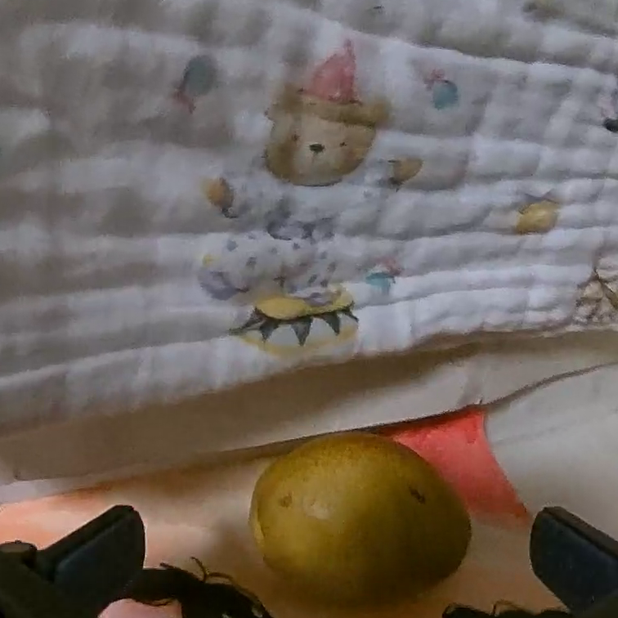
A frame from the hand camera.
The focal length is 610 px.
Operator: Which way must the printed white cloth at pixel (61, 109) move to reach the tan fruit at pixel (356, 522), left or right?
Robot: right
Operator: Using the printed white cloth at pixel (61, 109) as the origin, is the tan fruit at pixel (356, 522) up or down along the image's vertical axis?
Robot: down
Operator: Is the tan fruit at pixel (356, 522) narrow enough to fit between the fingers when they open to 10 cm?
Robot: yes
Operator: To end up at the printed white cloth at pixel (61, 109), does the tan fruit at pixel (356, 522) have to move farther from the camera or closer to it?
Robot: closer
